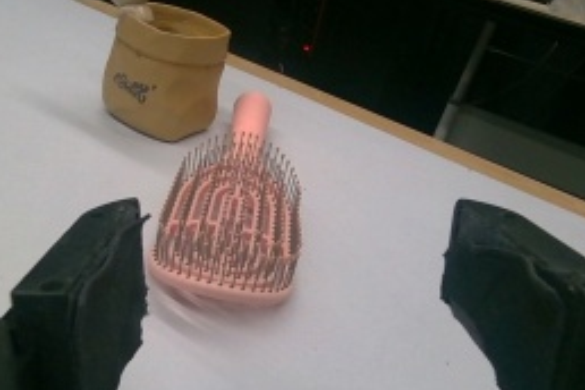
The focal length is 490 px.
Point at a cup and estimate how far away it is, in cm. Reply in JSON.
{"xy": [162, 69], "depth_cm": 32.3}
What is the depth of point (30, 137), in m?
0.319
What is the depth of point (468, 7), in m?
1.049
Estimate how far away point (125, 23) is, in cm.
32.4
